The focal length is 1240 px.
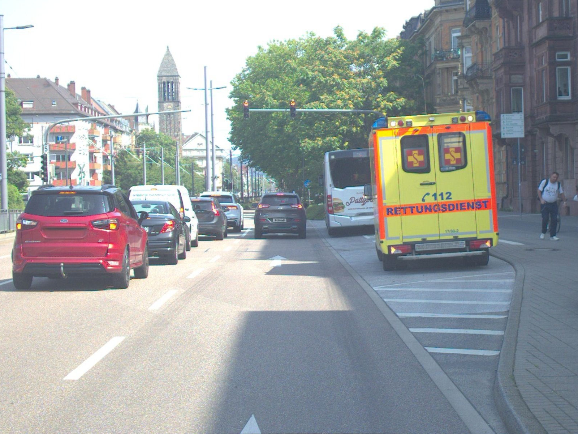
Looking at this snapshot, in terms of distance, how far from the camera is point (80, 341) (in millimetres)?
12700

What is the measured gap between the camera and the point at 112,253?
18.7 meters

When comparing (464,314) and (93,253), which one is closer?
(464,314)

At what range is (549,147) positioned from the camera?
63436 mm

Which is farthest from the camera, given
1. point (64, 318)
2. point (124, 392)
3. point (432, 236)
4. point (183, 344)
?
point (432, 236)

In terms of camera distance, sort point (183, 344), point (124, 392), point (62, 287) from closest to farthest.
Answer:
1. point (124, 392)
2. point (183, 344)
3. point (62, 287)

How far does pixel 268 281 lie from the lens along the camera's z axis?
2081 cm

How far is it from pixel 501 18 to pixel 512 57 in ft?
36.6

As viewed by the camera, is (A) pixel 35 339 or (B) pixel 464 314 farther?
(B) pixel 464 314

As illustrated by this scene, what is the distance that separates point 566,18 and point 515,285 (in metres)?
38.0

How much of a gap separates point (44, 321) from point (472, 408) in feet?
23.7

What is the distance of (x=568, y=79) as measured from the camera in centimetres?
5385

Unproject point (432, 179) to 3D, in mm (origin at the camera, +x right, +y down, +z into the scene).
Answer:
(2524, -654, 21750)

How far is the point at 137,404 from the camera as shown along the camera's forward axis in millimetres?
8895

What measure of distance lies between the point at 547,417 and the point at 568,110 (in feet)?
156

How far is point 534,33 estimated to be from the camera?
66.1 metres

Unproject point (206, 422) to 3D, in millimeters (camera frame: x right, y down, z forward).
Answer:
(-555, 1367, 8299)

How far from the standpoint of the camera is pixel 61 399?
9.10 m

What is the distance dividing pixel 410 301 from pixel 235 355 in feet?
18.6

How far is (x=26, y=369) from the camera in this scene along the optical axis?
1075cm

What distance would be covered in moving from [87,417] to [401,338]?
5103mm

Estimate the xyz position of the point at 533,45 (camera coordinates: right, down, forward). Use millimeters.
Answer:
(12825, -8936, 64647)

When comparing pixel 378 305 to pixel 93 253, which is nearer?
pixel 378 305
